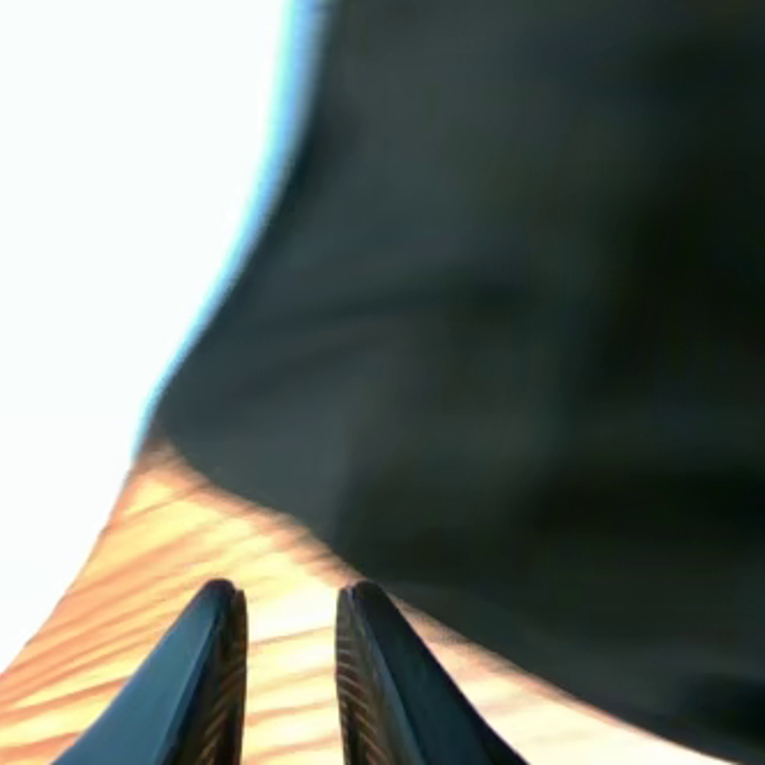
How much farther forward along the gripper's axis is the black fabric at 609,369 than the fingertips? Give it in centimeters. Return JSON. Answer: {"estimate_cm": 4.6}
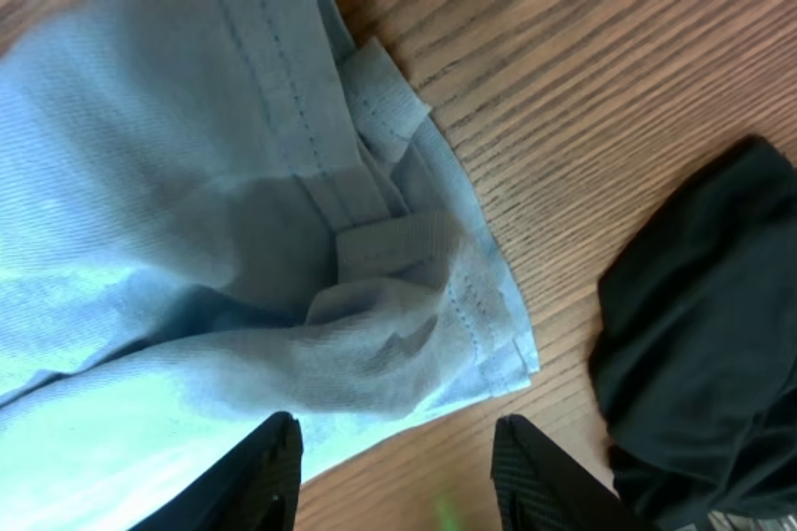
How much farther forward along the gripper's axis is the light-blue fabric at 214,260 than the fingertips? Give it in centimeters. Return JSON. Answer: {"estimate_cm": 3.2}
